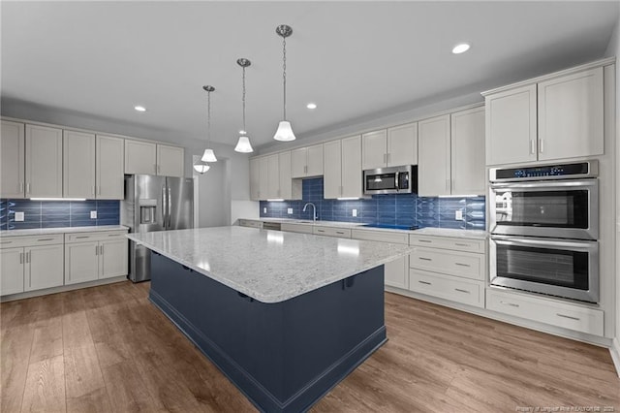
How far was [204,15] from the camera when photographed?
1962 mm

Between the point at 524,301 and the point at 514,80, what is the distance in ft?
7.74

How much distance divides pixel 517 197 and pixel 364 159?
6.76 ft

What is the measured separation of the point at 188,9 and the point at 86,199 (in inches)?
145

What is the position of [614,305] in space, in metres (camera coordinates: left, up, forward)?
(-2.43, -0.79, 2.10)

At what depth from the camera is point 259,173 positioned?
20.0 feet

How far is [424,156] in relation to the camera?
351cm

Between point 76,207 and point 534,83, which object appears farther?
point 76,207

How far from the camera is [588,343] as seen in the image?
227 cm

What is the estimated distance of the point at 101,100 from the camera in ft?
11.5

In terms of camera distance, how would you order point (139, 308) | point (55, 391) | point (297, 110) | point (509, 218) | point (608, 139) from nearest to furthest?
point (55, 391) < point (608, 139) < point (509, 218) < point (139, 308) < point (297, 110)

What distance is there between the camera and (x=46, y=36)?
85.5 inches

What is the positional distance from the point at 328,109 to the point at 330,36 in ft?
5.70

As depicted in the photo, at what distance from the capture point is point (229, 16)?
1981 millimetres

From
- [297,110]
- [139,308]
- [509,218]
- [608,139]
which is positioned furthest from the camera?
[297,110]

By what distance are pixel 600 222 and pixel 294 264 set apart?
101 inches

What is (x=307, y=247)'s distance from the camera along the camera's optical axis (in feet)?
7.06

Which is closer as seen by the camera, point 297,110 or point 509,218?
point 509,218

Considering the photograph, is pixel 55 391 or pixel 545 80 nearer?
pixel 55 391

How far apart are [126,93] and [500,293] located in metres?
4.87

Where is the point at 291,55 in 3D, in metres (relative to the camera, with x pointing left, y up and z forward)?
(0.18, 1.43, 2.50)

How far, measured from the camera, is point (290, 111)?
13.3 ft

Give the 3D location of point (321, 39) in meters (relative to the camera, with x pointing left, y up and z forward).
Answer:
(-0.09, 1.42, 2.24)
